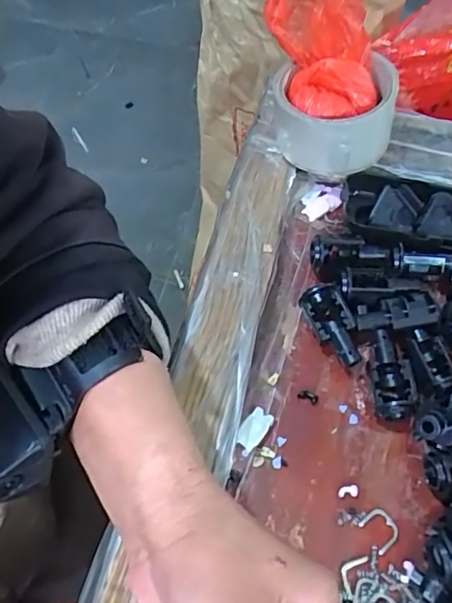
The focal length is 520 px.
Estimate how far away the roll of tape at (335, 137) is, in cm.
38.2
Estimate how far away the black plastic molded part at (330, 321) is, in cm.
32.5
